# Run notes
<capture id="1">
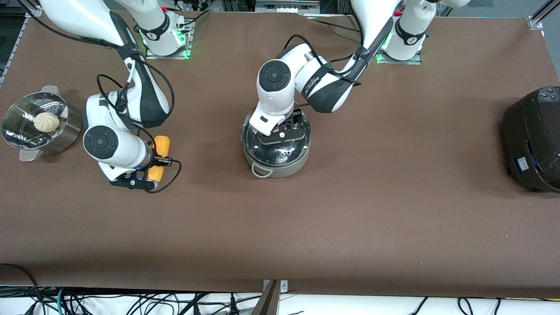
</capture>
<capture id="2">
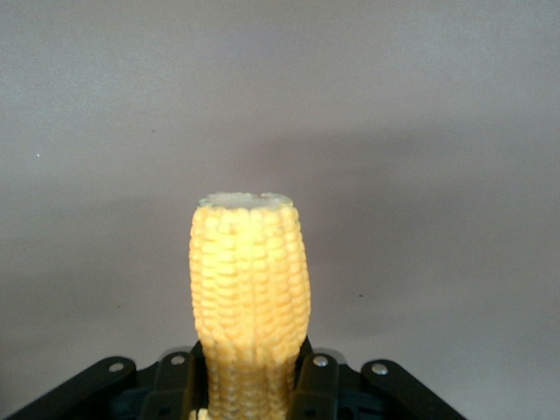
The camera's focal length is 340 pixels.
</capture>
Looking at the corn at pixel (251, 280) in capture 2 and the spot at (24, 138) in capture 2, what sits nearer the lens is the corn at pixel (251, 280) in capture 2.
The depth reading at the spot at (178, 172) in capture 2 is 0.261 meters.
